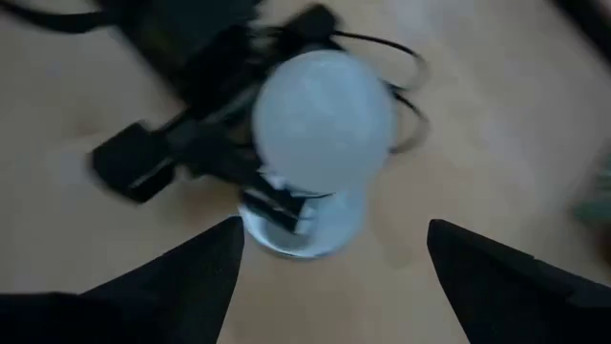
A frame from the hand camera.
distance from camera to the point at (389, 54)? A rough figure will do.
34 cm

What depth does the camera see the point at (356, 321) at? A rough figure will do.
24 cm

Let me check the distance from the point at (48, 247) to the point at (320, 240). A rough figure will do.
22 cm

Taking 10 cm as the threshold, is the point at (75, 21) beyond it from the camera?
yes

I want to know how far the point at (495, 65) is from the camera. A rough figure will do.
35 cm

